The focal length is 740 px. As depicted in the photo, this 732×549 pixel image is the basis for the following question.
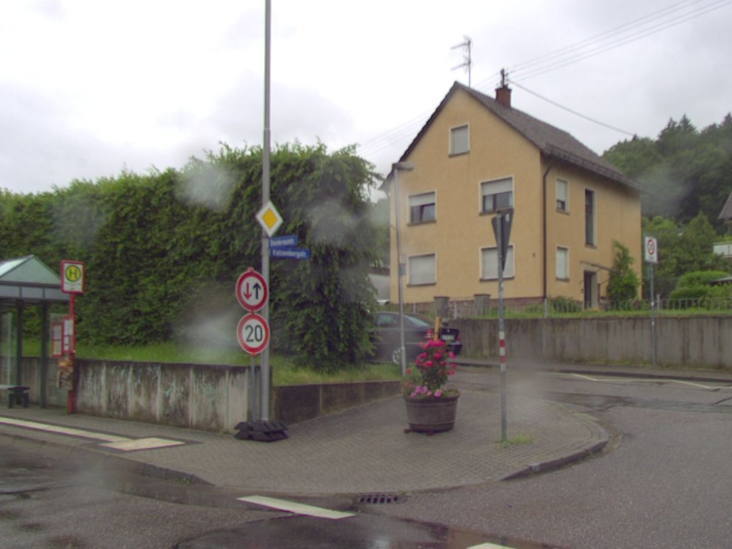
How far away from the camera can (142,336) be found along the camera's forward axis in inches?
709

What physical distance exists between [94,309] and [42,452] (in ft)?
29.4

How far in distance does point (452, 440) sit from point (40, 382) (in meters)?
11.5

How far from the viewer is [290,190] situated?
13.2 meters

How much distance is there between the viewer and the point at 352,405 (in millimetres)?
12732

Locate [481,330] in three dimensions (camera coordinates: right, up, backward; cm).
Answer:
(340, -159, -2146)

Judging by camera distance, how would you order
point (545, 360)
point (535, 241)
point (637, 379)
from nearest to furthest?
point (637, 379) → point (545, 360) → point (535, 241)

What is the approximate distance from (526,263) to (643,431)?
19856 mm

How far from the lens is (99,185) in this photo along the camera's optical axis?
63.7 ft

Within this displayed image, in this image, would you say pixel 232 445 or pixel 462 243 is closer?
pixel 232 445

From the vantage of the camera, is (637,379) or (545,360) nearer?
(637,379)

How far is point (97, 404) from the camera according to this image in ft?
47.3

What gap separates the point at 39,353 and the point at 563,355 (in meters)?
13.8

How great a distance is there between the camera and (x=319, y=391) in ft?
40.0

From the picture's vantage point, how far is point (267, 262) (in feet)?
47.8

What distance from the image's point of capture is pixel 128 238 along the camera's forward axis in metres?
17.7

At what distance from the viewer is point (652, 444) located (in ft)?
29.4

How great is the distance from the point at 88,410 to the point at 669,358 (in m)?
13.1

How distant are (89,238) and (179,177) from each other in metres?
3.34

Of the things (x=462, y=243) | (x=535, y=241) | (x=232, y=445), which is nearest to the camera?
(x=232, y=445)

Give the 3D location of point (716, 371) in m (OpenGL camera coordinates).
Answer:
(8.09, -2.17, -16.66)

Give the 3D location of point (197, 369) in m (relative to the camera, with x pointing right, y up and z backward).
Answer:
(-2.75, -1.52, -12.15)

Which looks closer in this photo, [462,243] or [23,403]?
[23,403]
